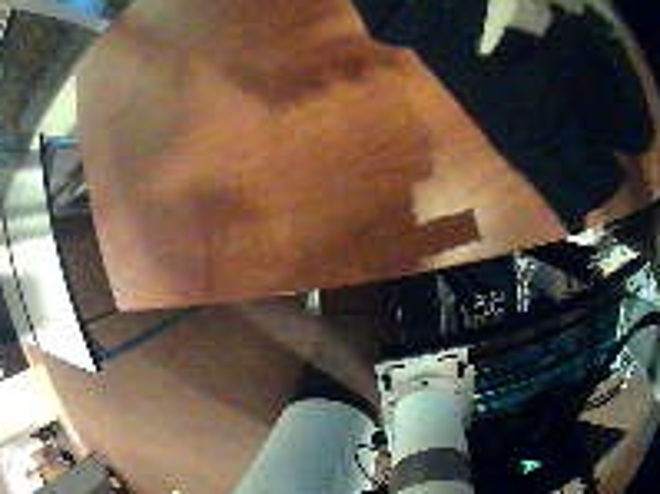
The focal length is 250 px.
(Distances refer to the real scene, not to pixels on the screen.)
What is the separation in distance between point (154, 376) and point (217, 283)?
6.154 ft

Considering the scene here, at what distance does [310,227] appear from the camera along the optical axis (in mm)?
277

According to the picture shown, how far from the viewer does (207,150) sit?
0.919ft

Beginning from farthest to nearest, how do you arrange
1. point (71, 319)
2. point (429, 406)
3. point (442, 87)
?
point (71, 319), point (429, 406), point (442, 87)

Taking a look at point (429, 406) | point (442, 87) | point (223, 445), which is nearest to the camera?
point (442, 87)

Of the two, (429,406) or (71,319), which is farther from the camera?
(71,319)

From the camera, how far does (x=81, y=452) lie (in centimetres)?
285.8

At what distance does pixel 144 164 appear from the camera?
0.983 feet

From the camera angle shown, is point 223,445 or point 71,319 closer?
point 71,319

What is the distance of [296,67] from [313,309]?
0.977 metres

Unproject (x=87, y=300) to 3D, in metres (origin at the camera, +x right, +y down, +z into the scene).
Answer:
(-2.208, 0.516, 1.554)

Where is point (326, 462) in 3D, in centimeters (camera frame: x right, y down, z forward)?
(4.7, 78.1, 74.1)

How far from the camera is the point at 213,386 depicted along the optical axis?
131.2cm

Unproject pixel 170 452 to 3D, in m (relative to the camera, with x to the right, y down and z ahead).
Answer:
(-1.414, 2.121, 1.655)

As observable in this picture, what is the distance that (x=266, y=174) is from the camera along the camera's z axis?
274 millimetres

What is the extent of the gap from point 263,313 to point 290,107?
104.7cm

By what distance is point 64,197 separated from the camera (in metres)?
1.008

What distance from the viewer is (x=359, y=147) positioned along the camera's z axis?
0.834 ft

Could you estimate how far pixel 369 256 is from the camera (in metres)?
0.272

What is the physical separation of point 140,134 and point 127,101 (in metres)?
0.081

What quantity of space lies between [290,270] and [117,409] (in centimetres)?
322.0

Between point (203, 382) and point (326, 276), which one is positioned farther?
point (203, 382)

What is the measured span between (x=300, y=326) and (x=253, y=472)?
655mm
